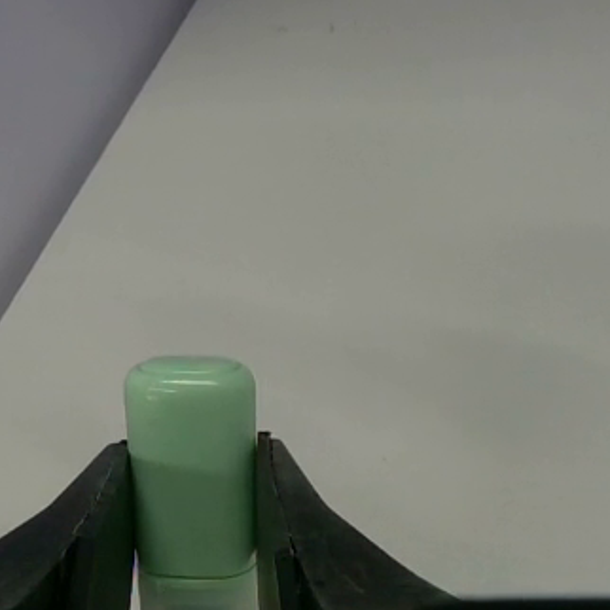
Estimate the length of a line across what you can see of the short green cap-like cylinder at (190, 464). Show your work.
True size ≈ 4.2 cm
Opposite edges: (190, 357), (190, 576)
Apparent size = 576 − 357 = 219 px
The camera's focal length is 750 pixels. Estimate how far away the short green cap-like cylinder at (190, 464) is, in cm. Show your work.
Depth = focal length × true size ÷ apparent size = 750 × 4.2 ÷ 219 = 14.4 cm
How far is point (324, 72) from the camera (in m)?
0.497
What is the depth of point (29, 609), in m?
0.072
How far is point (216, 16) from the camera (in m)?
0.621
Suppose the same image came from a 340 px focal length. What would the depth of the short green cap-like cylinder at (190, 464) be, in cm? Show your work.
Depth = focal length × true size ÷ apparent size = 340 × 4.2 ÷ 219 = 6.5 cm
